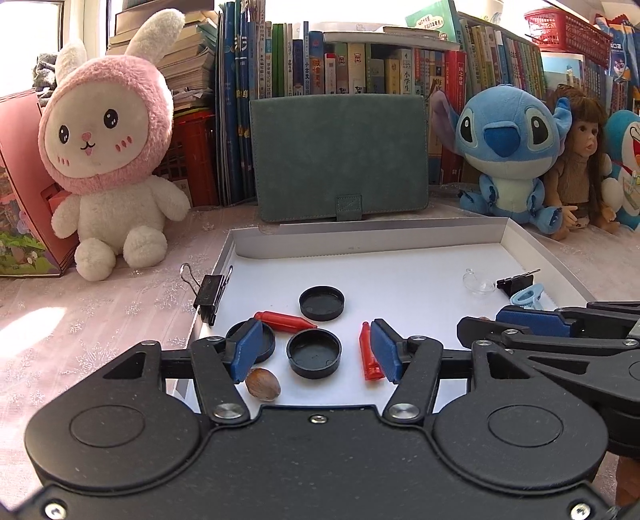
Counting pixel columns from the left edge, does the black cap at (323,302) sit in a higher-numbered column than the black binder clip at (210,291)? yes
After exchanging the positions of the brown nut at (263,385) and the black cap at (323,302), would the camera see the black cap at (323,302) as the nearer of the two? yes
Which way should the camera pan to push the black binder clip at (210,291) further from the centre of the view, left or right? right
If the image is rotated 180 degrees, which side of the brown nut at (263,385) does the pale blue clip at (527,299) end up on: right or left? left
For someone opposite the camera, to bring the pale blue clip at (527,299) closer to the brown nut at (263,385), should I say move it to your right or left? right
